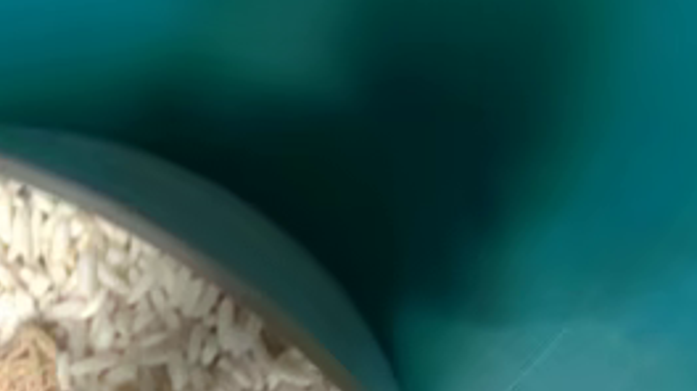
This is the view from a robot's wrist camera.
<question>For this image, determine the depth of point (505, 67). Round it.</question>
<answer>0.11 metres.</answer>
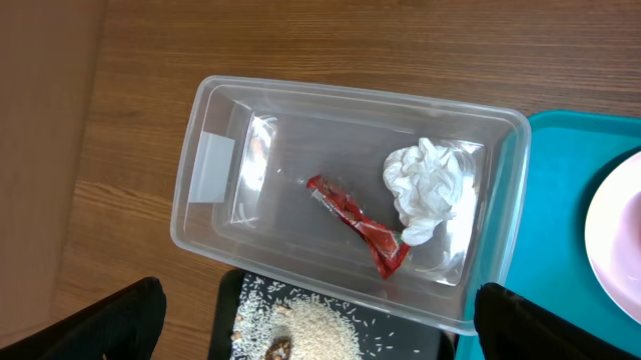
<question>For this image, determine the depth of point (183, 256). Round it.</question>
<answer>0.47 metres.</answer>
